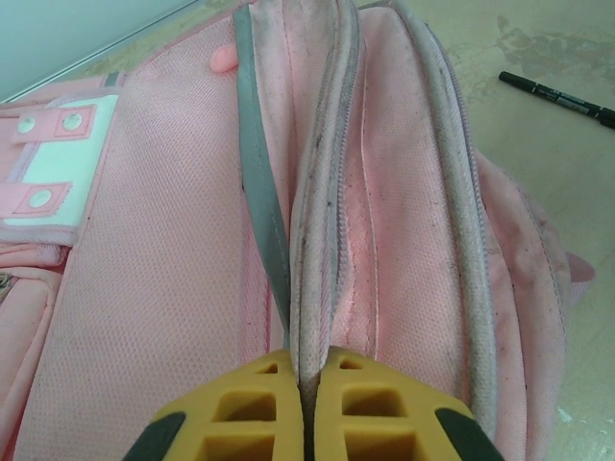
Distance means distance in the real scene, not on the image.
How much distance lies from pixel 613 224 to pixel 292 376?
0.31 m

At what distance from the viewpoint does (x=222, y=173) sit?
0.17 meters

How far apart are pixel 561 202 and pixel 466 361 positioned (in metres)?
0.26

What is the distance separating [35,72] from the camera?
45.0cm

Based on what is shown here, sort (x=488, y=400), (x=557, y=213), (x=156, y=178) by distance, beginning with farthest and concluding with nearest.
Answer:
(x=557, y=213), (x=156, y=178), (x=488, y=400)

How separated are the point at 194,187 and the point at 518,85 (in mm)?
342

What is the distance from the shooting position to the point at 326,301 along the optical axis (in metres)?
0.08

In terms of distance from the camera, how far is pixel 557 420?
209 millimetres

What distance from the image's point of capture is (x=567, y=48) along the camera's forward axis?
39.7cm

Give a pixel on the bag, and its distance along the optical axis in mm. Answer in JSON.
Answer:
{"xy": [145, 241], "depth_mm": 174}

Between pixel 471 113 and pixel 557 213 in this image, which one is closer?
pixel 557 213

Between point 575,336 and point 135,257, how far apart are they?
0.860 ft

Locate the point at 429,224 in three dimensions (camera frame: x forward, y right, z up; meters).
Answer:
(0.103, 0.034, 0.001)

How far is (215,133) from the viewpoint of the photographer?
0.18 metres

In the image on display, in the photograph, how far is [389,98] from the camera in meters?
0.12

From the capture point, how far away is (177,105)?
19.9 centimetres

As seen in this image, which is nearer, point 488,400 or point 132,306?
point 488,400

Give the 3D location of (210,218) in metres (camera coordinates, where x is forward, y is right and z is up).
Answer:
(0.169, -0.042, 0.004)

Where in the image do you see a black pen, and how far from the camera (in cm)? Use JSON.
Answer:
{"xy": [562, 99], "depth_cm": 34.6}
